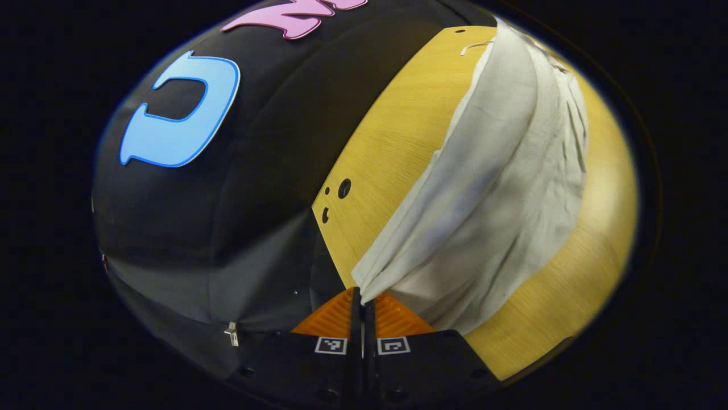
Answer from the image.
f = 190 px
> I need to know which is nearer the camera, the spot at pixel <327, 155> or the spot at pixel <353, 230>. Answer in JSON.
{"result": "spot at pixel <353, 230>"}
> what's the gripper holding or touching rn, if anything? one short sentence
It looks to be gripping the corner of a pale cloth.
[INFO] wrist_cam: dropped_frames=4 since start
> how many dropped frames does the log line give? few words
4 dropped frames
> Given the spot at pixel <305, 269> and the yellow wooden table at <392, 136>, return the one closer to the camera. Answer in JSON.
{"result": "yellow wooden table at <392, 136>"}
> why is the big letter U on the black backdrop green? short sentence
The U is actually light blue, not green.
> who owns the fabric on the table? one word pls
Unknown
